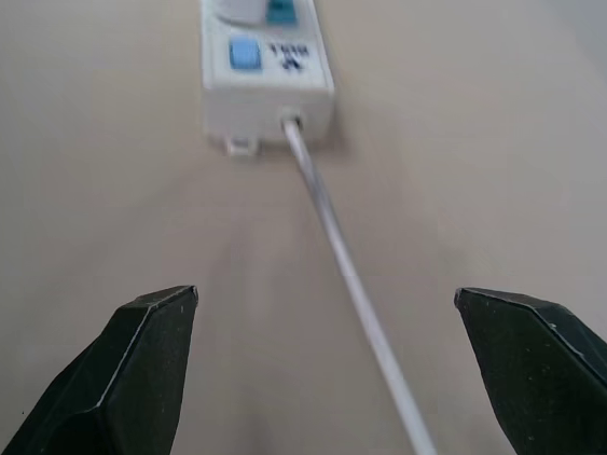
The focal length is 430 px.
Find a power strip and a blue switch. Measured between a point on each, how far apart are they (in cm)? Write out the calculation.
Power strip: at (264, 70), depth ≈ 19.8 cm
Blue switch: at (246, 54), depth ≈ 19.8 cm
Offset in the image plane ≈ 1.2 cm
Depth offset = 19.8 - 19.8 = 0.0 cm
Distance = √(offset in the image plane² + depth offset²) = √(1.2² + 0.0²) = 1.2 cm
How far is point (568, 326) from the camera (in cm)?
7.1
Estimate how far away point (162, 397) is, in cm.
7.8
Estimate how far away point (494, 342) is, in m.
0.088
